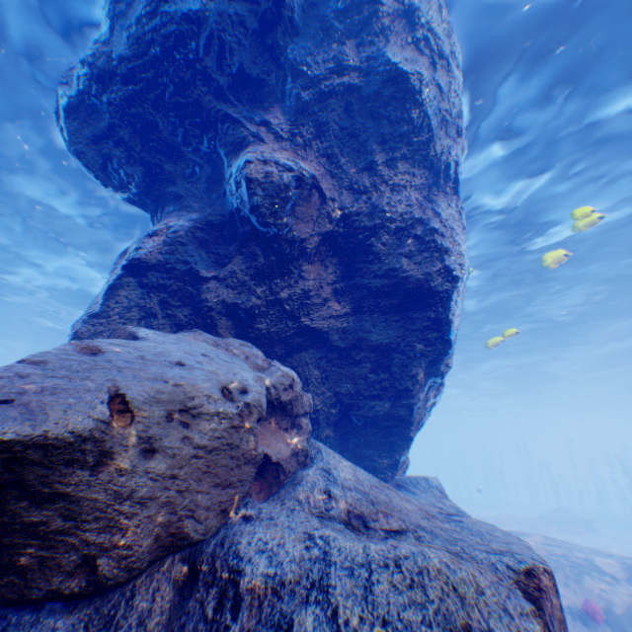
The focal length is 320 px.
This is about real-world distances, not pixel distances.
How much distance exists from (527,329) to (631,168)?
43.5 ft

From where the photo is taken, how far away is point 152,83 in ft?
15.4

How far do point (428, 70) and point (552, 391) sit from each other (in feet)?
138

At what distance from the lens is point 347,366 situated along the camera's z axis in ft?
18.9

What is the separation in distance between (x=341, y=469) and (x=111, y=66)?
21.8 feet

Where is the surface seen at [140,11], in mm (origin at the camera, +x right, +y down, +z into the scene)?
(-2412, -4191, 4348)

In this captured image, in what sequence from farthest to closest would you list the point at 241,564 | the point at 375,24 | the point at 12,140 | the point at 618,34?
the point at 12,140
the point at 618,34
the point at 375,24
the point at 241,564

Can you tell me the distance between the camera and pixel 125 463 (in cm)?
213

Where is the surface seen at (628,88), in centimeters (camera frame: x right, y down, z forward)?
(780, -568, 789)

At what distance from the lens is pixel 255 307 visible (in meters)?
5.00

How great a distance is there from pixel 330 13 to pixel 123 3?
10.0ft

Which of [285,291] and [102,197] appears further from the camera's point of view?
[102,197]

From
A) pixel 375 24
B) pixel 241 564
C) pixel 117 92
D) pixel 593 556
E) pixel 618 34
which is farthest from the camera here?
pixel 593 556

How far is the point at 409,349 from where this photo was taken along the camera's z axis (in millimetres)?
5648

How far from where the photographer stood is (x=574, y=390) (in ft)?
116

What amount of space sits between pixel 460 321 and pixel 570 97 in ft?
46.1

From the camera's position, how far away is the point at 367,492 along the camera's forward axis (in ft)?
12.4

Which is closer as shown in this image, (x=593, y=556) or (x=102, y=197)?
(x=593, y=556)

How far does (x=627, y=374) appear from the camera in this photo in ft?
95.9

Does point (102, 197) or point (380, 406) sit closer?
point (380, 406)

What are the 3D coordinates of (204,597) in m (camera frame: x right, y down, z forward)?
(-0.70, 1.77, 1.98)

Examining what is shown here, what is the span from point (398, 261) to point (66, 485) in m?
4.91

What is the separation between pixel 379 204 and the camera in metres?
5.35
